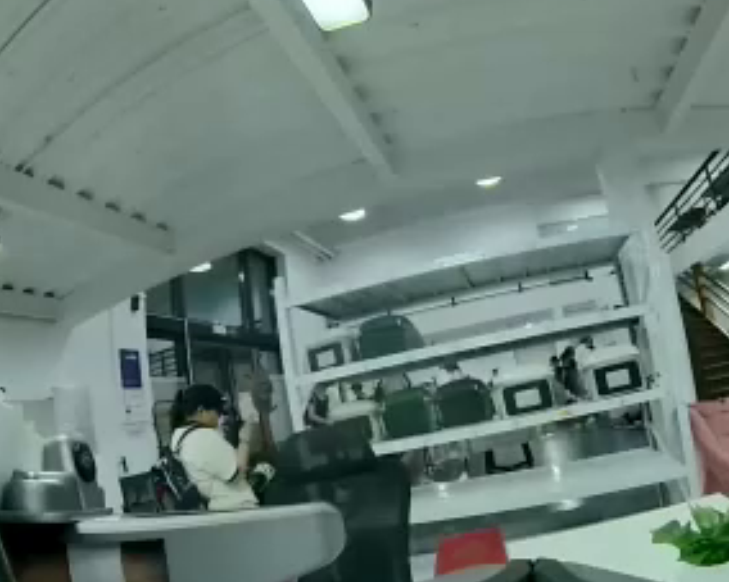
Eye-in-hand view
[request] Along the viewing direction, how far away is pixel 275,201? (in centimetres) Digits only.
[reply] 315.5
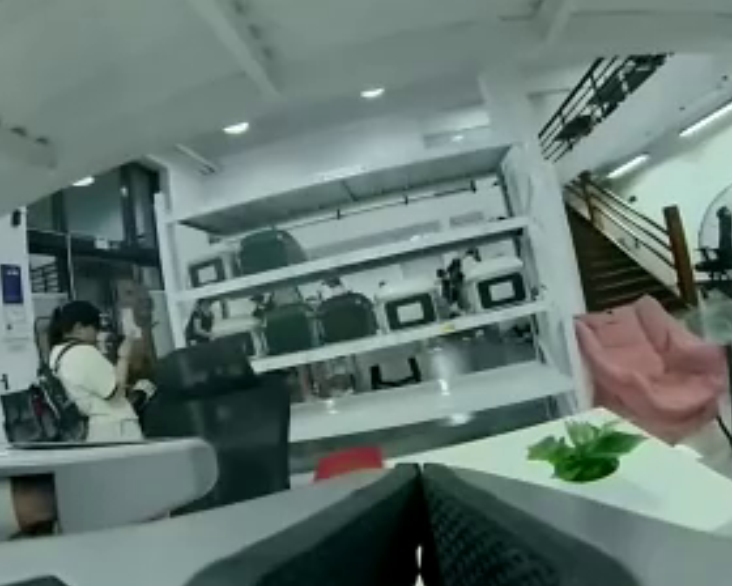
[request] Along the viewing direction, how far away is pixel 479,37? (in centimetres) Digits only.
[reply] 231.3
